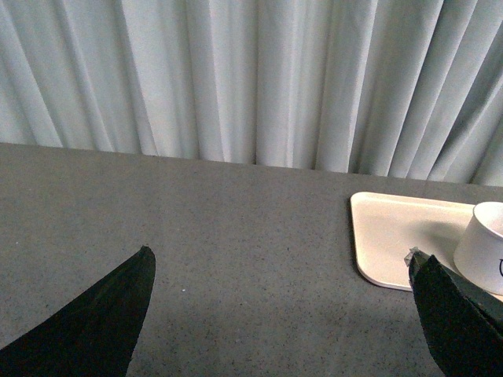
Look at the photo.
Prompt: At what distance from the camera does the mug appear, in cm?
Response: 37.0 cm

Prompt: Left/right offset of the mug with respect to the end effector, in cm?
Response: Right by 26.4 cm

